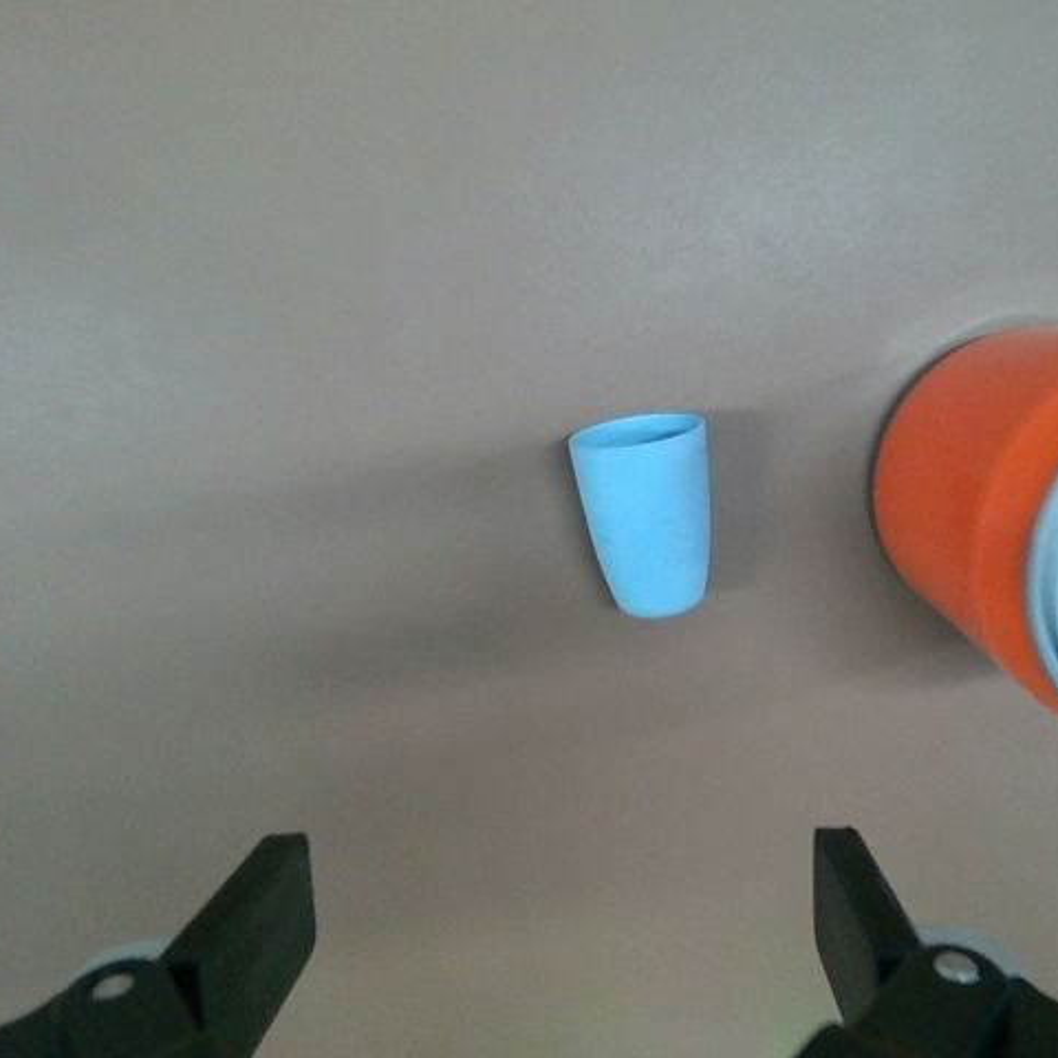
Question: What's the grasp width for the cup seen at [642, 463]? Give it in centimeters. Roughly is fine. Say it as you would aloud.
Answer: Seven centimetres

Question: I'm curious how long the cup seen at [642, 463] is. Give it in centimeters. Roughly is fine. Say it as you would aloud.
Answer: Twelve centimetres

